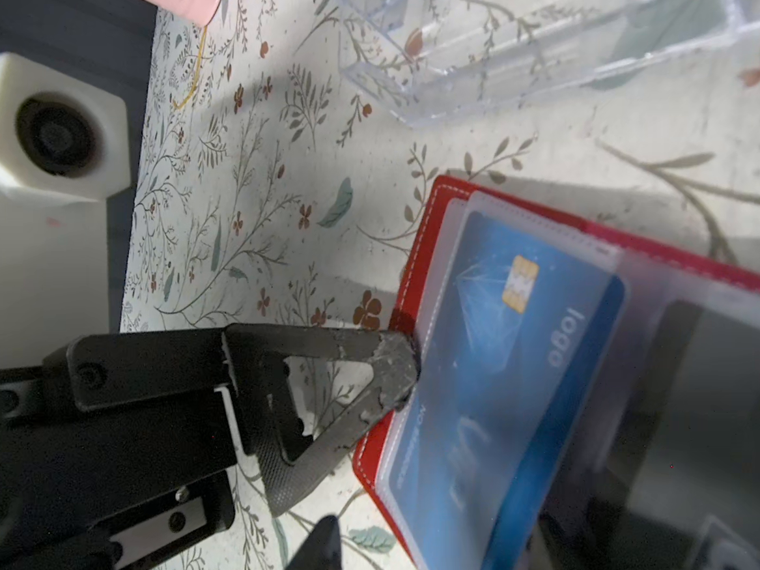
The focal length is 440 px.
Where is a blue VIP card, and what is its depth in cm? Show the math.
Position in the image: (527, 305)
Edge pixels: (422, 566), (551, 244)
Apparent size = sqrt((551 - 422)**2 + (566 - 244)**2) = 347 px
Physical size ~ 8.3 cm
Distance from the camera = focal length * physical size / apparent size = 440 * 8.3 / 347 = 10.5 cm
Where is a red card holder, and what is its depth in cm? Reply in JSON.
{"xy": [449, 191], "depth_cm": 13.5}
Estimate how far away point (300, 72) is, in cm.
22.1
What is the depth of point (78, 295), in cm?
12.7
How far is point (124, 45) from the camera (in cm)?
50.4
